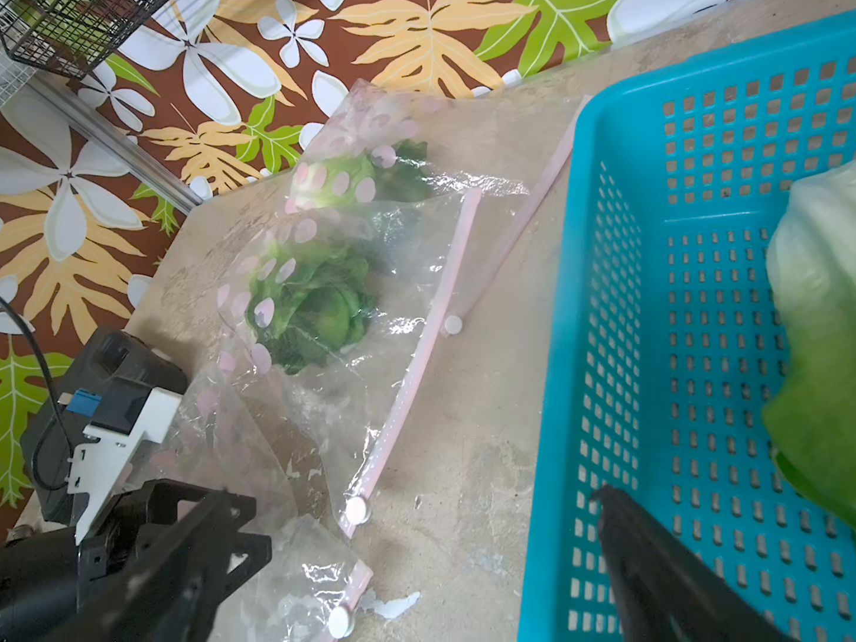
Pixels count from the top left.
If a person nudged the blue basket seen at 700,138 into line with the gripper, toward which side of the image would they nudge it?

Left

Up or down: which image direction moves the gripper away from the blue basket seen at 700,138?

Down

